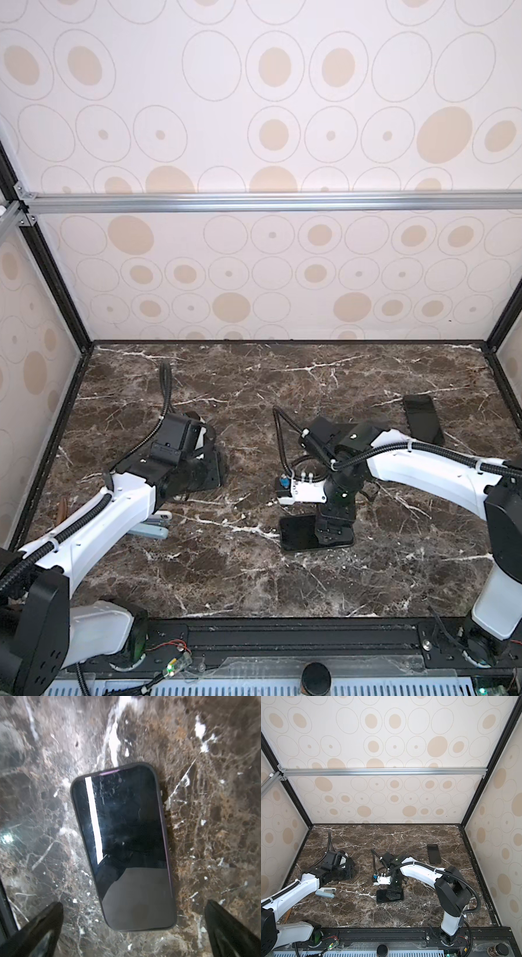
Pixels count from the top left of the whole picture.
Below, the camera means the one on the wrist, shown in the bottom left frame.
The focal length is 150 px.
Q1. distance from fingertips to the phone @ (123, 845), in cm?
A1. 5.5

